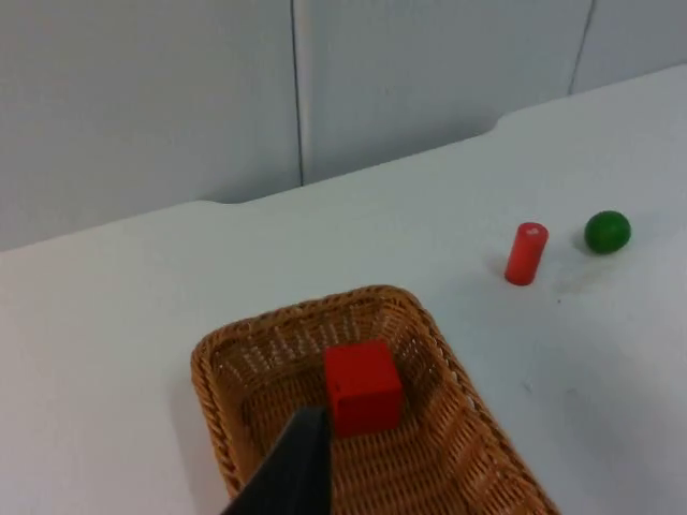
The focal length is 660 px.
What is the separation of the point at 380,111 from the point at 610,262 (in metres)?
0.314

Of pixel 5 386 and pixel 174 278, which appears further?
pixel 174 278

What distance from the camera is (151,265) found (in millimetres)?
669

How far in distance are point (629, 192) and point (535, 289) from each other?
0.213 m

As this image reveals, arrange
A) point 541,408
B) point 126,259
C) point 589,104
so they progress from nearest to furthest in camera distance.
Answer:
point 541,408 < point 126,259 < point 589,104

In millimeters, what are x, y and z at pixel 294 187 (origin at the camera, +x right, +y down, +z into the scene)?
(-65, -101, 808)

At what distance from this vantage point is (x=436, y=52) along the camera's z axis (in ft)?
2.511

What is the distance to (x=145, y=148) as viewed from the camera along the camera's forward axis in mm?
679

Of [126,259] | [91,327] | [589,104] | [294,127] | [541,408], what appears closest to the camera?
[541,408]

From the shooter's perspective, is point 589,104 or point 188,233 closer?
point 188,233

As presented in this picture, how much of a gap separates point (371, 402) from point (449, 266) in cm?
23.2

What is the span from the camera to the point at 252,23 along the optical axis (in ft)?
2.086

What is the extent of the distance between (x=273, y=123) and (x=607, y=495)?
49.0 centimetres

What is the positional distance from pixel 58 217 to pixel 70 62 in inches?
6.81

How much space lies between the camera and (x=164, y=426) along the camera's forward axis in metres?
0.528

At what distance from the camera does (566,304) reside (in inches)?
24.81

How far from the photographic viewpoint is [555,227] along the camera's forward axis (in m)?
0.715

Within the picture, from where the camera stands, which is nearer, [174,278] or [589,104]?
[174,278]

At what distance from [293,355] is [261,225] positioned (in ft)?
0.700

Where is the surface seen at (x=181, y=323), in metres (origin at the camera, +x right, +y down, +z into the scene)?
(-0.153, 0.050, 0.610)

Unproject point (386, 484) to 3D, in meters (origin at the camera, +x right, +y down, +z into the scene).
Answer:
(0.028, 0.155, 0.477)

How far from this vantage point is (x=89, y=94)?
613 millimetres

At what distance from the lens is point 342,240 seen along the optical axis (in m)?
0.698
